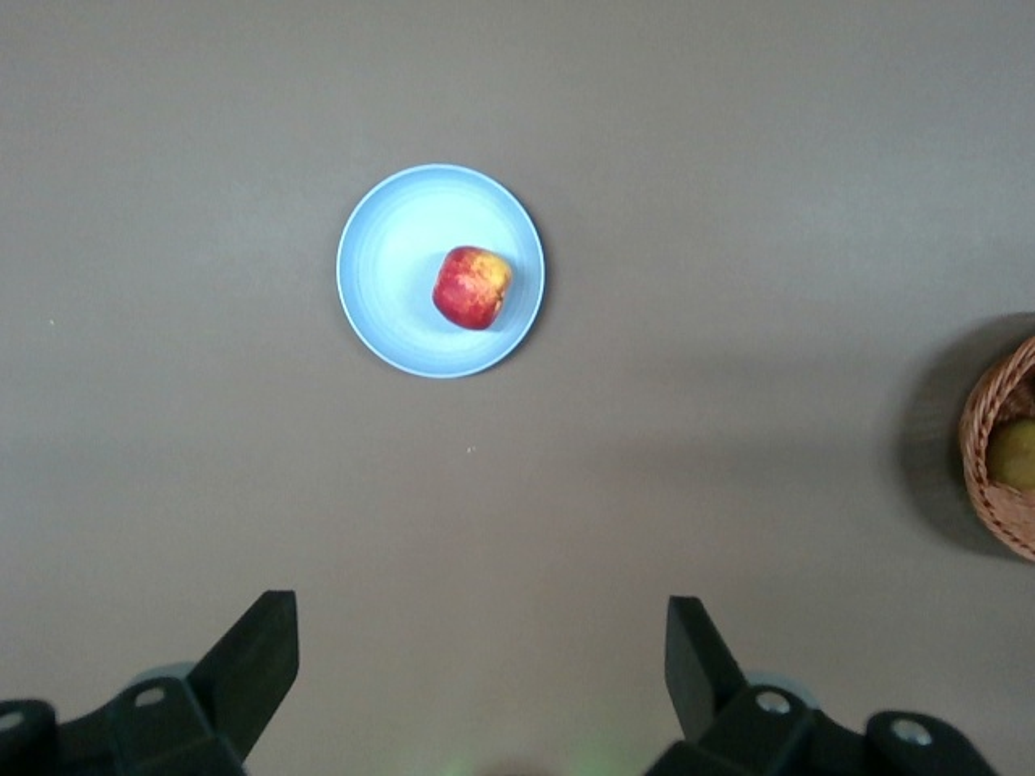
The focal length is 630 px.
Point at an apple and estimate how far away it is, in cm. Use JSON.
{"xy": [473, 282], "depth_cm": 54.6}
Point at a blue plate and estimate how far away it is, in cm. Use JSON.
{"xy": [432, 209], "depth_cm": 60.4}
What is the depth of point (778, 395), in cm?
62.3
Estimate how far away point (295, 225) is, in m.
0.618
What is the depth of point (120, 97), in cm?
60.6
